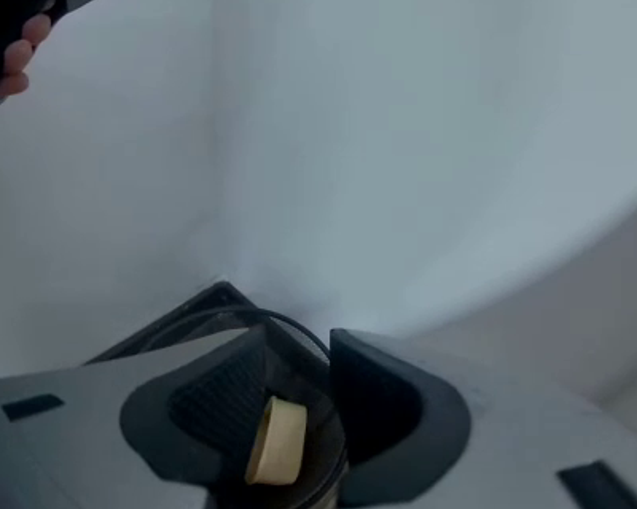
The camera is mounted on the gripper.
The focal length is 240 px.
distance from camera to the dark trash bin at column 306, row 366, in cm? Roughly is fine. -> Somewhere near 49 cm.
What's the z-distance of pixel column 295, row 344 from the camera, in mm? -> It's roughly 481 mm from the lens.
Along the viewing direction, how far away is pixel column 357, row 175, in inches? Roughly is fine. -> Its depth is about 8 in.
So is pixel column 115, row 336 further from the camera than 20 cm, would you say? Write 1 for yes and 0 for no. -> 1
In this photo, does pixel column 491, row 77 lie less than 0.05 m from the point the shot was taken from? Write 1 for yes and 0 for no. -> 0
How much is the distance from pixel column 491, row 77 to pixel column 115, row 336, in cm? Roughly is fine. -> The distance is about 64 cm.
